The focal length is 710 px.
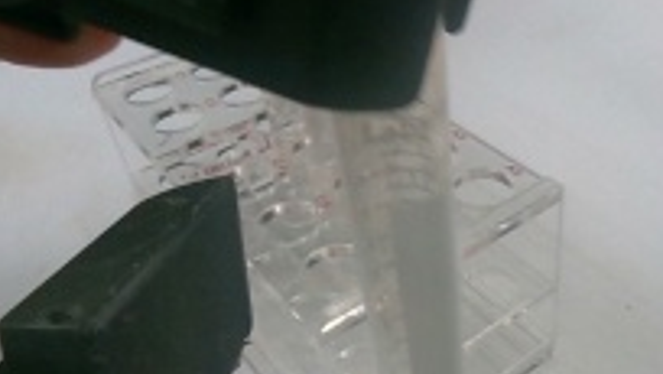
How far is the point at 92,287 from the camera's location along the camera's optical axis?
7.3cm

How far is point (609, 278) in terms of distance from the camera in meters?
0.25

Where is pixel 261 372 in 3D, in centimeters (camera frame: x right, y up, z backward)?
(-2.3, -6.3, -24.6)

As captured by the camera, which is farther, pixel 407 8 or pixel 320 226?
pixel 320 226

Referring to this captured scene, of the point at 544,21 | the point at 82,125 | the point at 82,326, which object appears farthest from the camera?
the point at 544,21

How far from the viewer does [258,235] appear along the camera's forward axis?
0.645 ft

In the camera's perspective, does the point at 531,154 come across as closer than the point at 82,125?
Yes

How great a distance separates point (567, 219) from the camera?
0.28 m

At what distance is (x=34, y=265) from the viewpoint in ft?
1.01

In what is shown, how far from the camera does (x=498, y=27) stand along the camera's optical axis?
0.42 metres

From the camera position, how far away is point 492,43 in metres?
0.41

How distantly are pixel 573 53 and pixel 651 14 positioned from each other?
72mm

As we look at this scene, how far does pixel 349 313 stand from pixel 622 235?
0.15 m

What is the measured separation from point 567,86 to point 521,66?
32 mm

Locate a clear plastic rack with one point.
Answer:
[502, 213]

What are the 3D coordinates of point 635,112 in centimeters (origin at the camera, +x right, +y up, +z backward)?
(15.0, 3.8, -33.2)

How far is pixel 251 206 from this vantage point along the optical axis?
0.680 ft

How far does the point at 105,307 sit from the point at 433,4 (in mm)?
42
